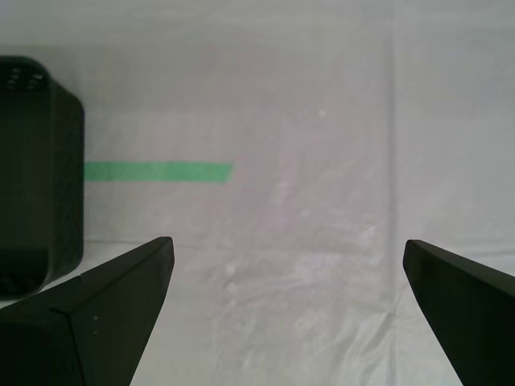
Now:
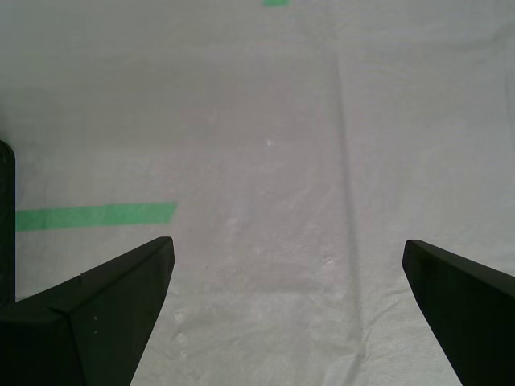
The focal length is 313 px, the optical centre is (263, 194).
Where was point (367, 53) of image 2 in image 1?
[421, 33]
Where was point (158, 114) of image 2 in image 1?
[219, 79]
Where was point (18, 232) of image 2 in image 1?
[87, 181]
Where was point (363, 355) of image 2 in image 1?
[393, 315]
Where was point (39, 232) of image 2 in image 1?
[106, 183]
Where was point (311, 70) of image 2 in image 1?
[366, 46]
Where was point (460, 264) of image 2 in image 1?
on the gripper
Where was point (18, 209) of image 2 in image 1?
[87, 160]
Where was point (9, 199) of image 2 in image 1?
[80, 150]
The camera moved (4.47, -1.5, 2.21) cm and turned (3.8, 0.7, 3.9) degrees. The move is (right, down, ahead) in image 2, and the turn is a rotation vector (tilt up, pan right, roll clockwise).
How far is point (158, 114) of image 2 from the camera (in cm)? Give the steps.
Match in image 1: (219, 79)
Lens distortion: small
Corrected for the turn = (219, 79) rotated by (-3.8, -0.7, -3.9) degrees = (209, 105)
Parallax in x = 209 - 158 = 51 px
Pixels from centre = 209 - 263 = -54 px
Depth = (focal length * move right - pixels from centre * move ahead) / parallax = (313 * 4.47 - (-54) * 2.21) / 51 = (1399.11 - (-119.34)) / 51 = 1518.45 / 51 = 29.8 cm
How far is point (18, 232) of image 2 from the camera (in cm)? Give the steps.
Match in image 1: (87, 181)
Lens distortion: small
Corrected for the turn = (87, 181) rotated by (-3.8, -0.7, -3.9) degrees = (82, 214)
Parallax in x = 82 - 18 = 64 px
Pixels from centre = 82 - 263 = -181 px
Depth = (focal length * move right - pixels from centre * move ahead) / parallax = (313 * 4.47 - (-181) * 2.21) / 64 = (1399.11 - (-400.01)) / 64 = 1799.12 / 64 = 28.1 cm
